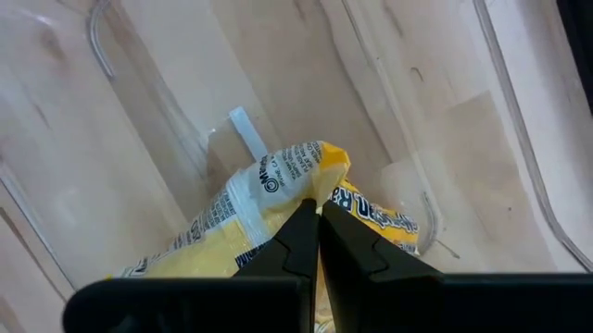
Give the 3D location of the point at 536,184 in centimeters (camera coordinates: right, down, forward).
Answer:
(15.9, 1.3, 19.7)

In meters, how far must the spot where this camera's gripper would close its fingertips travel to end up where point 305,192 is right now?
0.011

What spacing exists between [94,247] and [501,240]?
0.881ft

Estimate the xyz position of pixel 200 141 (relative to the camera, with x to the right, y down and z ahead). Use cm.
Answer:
(-5.8, -1.4, 18.4)

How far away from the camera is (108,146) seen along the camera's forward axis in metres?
0.183

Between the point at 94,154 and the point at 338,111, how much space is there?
0.151m

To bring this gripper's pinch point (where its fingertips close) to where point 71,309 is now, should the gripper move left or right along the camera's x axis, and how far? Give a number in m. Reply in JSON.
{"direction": "left", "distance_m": 0.038}

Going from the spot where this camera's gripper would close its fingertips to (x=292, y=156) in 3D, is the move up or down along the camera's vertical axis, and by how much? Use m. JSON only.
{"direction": "up", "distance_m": 0.022}

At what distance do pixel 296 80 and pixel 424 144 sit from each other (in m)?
0.090

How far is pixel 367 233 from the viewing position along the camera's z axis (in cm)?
7.9

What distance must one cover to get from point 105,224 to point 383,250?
187 millimetres

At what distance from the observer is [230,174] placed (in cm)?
18.8

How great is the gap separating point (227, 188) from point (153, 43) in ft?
0.370

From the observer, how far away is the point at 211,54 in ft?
0.579

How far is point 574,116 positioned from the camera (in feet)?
0.623

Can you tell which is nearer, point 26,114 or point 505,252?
point 26,114

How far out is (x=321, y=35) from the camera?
17.7cm

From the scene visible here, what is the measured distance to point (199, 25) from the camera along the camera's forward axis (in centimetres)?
17.4

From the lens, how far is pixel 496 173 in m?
0.194

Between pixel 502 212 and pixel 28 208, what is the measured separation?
305 mm

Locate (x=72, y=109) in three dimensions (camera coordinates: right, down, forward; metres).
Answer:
(-0.133, -0.033, 0.179)

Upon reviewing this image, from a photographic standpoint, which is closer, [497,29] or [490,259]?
[497,29]

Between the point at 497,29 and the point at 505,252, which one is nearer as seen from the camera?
the point at 497,29

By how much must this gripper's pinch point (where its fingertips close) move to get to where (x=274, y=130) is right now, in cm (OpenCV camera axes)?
(-2.3, -3.9, 7.6)

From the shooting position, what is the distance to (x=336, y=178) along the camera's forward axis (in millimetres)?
108
